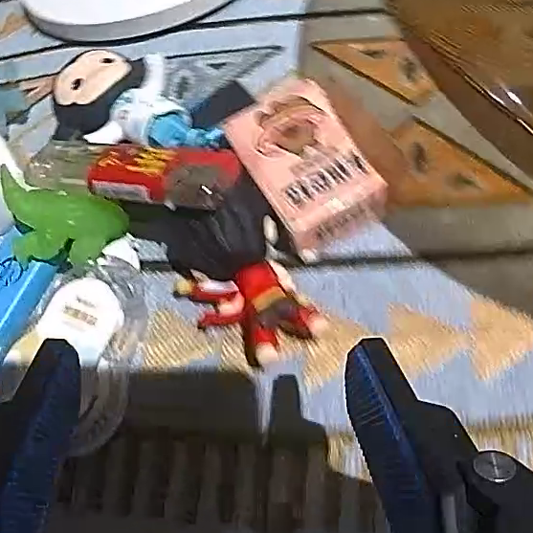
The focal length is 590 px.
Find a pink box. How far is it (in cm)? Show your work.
Location: (322, 174)
Endpoints: (262, 193), (351, 137)
Size in pixels = √((351 - 262)² + (193 - 137)²) = 105 px
True size ≈ 3.6 cm
Distance = focal length · true size / size in pixels = 590 · 3.6 / 105 = 20.2 cm
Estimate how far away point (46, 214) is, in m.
0.201
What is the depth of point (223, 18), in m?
0.280
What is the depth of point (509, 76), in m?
0.219
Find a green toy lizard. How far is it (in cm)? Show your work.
Location: (63, 227)
Endpoints: (44, 262), (67, 192)
Size in pixels = √((67 - 44)² + (262 - 192)²) = 74 px
True size ≈ 2.7 cm
Distance = focal length · true size / size in pixels = 590 · 2.7 / 74 = 21.5 cm
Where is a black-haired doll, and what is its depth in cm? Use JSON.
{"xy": [101, 93], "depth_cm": 22.1}
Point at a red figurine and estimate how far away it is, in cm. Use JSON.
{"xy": [259, 299], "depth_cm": 17.8}
